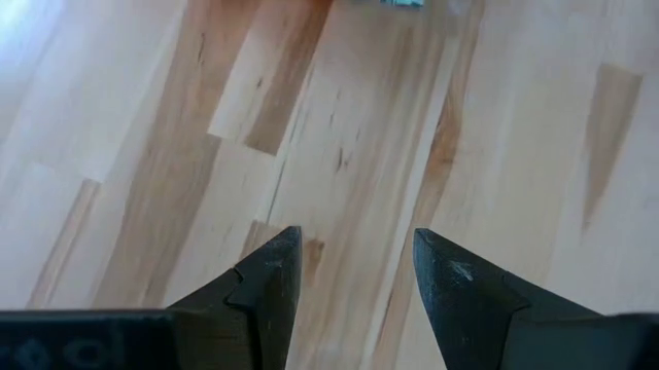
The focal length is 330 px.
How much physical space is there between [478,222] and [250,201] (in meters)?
0.13

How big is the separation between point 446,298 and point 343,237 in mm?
110

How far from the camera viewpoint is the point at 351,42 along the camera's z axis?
209 millimetres

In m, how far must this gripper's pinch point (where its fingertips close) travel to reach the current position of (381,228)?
0.09

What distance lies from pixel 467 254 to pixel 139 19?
230 millimetres

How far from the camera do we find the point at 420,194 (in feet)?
0.65

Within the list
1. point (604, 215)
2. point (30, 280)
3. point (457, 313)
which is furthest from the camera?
point (604, 215)

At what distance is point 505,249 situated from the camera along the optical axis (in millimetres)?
195

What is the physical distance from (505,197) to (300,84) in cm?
14.2

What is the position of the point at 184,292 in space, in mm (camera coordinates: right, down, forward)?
(-81, 57, 182)

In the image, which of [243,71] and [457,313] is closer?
[457,313]

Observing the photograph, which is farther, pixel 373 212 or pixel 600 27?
pixel 600 27

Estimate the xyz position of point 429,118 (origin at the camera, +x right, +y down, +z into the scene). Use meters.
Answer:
(0.060, -0.043, 0.205)

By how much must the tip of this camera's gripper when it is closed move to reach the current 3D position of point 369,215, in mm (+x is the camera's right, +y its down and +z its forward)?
(11, -4, 84)

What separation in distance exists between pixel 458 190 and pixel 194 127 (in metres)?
0.16

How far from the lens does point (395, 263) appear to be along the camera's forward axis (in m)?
0.19

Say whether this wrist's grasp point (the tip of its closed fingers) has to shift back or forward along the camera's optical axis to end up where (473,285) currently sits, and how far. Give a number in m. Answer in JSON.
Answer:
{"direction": "back", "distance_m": 0.039}

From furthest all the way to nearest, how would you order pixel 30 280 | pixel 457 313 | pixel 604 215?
1. pixel 604 215
2. pixel 30 280
3. pixel 457 313

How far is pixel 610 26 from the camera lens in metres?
0.22

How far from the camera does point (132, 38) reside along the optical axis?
0.663 ft

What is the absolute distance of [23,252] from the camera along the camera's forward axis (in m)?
0.18

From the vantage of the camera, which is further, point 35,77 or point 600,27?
point 600,27

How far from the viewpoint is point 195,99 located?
0.20m

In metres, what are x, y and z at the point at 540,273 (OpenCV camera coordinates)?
(0.122, 0.050, 0.194)

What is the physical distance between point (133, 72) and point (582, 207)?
0.934 ft

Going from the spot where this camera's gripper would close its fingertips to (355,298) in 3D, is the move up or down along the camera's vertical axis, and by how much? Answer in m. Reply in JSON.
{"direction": "down", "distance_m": 0.042}

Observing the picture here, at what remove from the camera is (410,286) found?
18.9 centimetres
